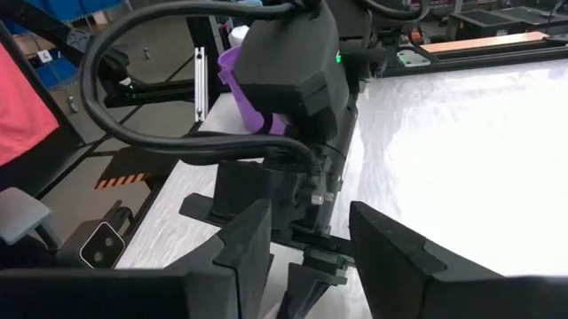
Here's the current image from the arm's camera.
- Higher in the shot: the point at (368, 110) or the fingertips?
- The point at (368, 110)
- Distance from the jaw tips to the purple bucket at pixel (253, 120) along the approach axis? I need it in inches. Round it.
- 13 inches
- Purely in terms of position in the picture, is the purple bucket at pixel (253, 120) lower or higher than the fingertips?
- Higher
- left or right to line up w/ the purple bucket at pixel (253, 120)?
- Left
